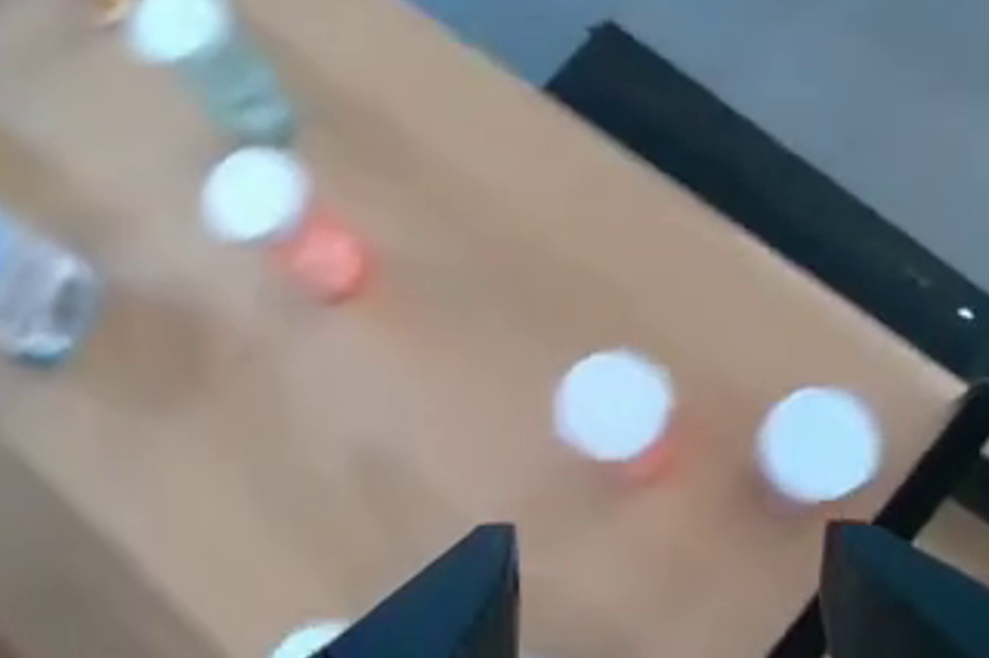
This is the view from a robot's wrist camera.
Ignoring left and right, is the white cap at (x=823, y=430) up or down from the orange-pink bottle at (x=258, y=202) in the picture?
Answer: down
The white cap at (x=823, y=430) is where the orange-pink bottle has to end up. Which way does it move, left or right?
Answer: right
width of the white cap at (x=823, y=430) less than 5 cm? (Y/N)
Answer: Y
